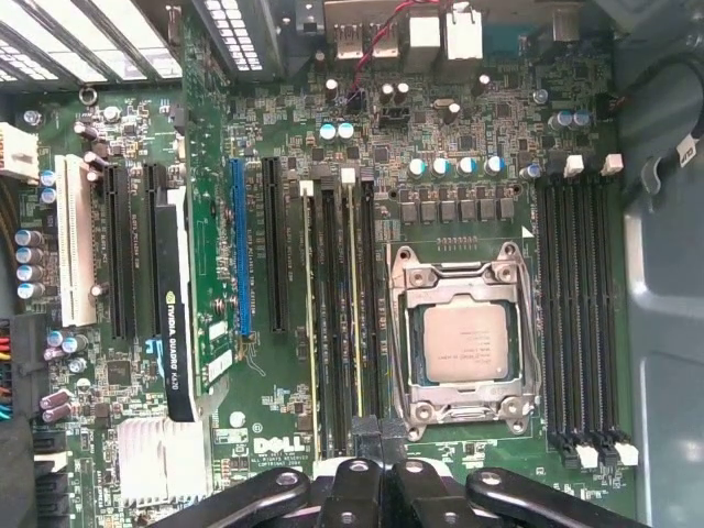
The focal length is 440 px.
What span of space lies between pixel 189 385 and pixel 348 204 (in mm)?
113

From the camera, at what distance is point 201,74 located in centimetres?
17.6

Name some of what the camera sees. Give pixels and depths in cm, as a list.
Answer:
- CPU socket (468, 344): 22.5 cm

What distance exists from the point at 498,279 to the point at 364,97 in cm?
11.9

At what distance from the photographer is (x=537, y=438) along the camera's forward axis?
0.23 meters

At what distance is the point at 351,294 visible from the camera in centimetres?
22.8

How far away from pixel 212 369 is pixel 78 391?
106 millimetres

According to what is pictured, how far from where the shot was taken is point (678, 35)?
186 millimetres

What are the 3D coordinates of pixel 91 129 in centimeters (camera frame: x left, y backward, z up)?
(13.5, -22.5, 7.4)

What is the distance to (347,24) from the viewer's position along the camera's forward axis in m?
0.21

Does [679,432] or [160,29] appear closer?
[160,29]

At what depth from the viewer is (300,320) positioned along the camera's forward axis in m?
0.23

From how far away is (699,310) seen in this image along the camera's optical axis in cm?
19.0

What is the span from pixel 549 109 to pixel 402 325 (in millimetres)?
141

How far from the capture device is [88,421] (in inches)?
8.98

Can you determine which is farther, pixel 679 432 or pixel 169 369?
pixel 679 432

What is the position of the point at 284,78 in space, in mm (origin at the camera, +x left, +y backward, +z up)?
(35, -230, 102)

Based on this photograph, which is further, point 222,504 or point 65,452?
point 65,452
